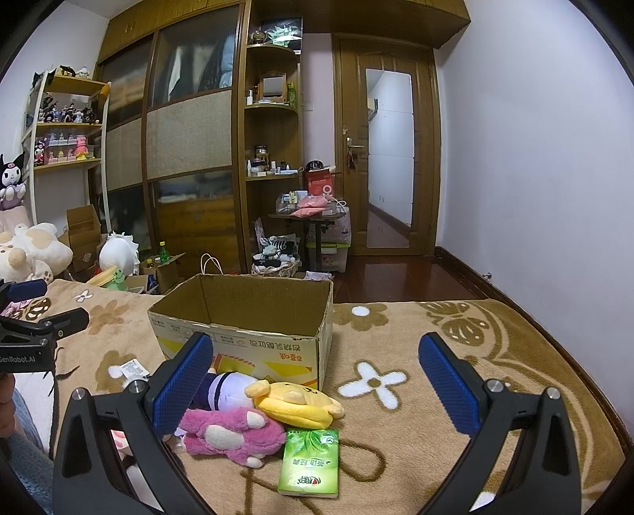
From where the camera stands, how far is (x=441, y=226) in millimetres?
1990

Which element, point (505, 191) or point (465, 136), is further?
point (465, 136)

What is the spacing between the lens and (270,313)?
0.40 m

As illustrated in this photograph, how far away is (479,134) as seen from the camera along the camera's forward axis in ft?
4.03

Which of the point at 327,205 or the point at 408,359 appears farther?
the point at 327,205

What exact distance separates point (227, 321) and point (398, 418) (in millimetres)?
335

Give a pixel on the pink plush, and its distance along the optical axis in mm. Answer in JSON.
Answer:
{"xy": [232, 435], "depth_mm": 186}

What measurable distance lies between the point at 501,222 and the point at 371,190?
3.528 feet

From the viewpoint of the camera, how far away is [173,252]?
1515mm

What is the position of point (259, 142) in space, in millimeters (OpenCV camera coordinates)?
(-369, -788, 1431)

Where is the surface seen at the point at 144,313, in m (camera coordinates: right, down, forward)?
(-0.404, 0.119, 0.468)

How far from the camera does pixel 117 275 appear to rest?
2.511ft

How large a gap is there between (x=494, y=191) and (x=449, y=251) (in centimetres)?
78.4

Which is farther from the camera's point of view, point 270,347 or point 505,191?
point 505,191

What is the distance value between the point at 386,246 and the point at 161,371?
7.065 ft

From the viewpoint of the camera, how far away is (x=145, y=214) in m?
1.43

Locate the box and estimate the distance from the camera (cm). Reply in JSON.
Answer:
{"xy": [246, 344], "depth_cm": 25.5}

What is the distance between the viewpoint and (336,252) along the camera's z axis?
1648mm

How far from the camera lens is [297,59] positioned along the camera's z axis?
121.2 centimetres
